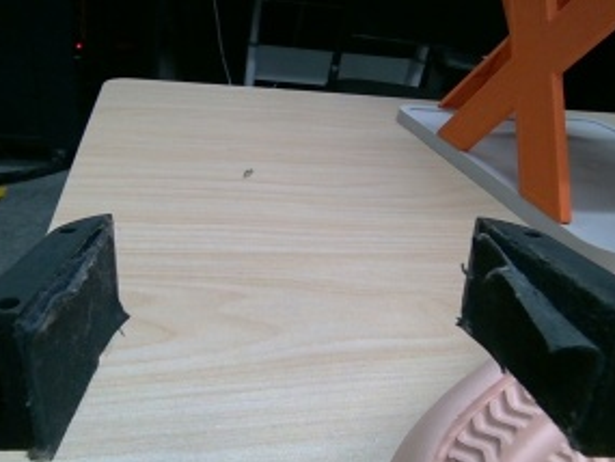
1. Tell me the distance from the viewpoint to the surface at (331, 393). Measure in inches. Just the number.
6.6
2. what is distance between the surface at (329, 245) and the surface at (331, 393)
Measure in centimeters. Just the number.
9.8
